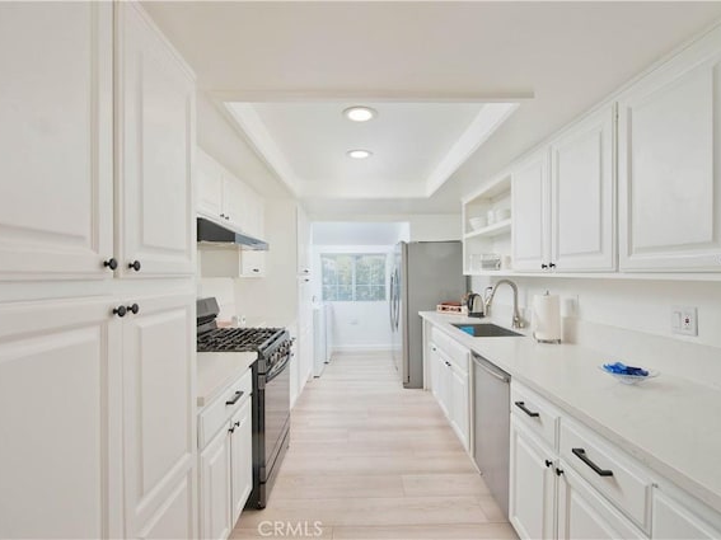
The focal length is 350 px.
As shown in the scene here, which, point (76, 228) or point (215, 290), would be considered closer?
point (76, 228)

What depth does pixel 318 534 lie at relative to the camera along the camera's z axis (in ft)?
6.04

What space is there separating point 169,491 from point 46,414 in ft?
2.05

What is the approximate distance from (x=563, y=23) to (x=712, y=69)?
19.4 inches

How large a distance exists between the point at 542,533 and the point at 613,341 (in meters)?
1.02

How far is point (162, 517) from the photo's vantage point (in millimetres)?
1084

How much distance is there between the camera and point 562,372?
5.15 feet

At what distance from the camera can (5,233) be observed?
60 cm

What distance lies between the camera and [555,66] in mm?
1349

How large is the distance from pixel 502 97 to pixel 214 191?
188 cm

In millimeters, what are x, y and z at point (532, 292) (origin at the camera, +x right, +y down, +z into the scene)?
(1375, 182, 2766)

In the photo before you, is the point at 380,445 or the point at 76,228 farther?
the point at 380,445

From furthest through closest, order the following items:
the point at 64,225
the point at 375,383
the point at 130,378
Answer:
the point at 375,383
the point at 130,378
the point at 64,225

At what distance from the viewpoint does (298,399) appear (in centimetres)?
367

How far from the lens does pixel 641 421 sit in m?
1.06

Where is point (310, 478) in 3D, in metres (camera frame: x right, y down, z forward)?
(-0.32, 1.36, 2.30)

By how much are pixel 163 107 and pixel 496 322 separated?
2904 mm

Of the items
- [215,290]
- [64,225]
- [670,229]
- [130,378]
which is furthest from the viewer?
[215,290]

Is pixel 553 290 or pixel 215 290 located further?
pixel 215 290

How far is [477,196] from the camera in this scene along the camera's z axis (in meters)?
3.23

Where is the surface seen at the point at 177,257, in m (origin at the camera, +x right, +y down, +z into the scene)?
(-0.62, -0.04, 1.19)

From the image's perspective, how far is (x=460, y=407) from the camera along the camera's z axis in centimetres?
255

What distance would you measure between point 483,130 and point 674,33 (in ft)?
3.27
